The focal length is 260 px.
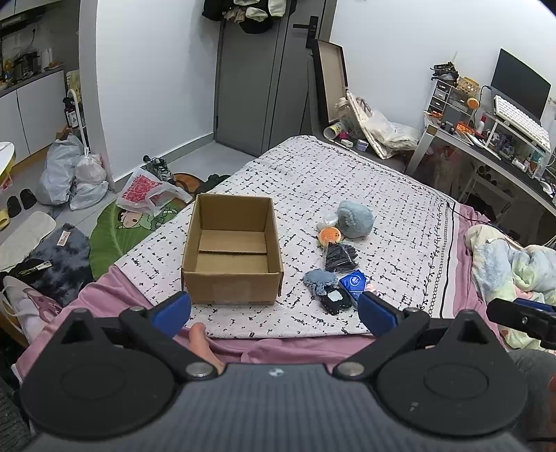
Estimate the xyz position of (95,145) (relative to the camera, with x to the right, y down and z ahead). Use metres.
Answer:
(-1.018, -0.488, 1.142)

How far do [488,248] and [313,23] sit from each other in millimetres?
1356

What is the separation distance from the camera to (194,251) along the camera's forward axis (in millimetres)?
454

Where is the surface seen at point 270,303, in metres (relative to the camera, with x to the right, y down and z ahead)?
(-0.009, 0.125, 0.439)

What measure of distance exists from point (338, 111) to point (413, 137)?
372 millimetres

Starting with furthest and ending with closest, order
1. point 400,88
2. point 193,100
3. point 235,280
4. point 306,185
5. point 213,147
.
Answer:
point 213,147 → point 193,100 → point 400,88 → point 306,185 → point 235,280

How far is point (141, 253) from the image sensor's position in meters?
0.465

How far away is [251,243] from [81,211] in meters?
1.186

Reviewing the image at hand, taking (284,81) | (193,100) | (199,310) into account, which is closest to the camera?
(199,310)

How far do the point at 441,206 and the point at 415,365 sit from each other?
871 millimetres

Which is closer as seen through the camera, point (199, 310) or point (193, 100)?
point (199, 310)

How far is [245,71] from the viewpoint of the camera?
144.5 cm

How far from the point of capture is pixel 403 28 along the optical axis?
0.855 metres

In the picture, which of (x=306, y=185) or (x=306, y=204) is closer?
(x=306, y=204)

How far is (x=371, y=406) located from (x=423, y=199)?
0.851 metres

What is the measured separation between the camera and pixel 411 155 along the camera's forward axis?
39.63 inches

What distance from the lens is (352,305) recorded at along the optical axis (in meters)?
0.448

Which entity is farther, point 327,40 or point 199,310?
point 327,40

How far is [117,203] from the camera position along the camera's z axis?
1.147 m

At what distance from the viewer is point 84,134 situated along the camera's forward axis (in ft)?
3.729

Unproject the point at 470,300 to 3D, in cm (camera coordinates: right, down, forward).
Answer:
(44.7, 15.7, 45.3)

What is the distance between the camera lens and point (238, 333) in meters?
0.383

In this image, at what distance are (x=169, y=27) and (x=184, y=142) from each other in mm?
815
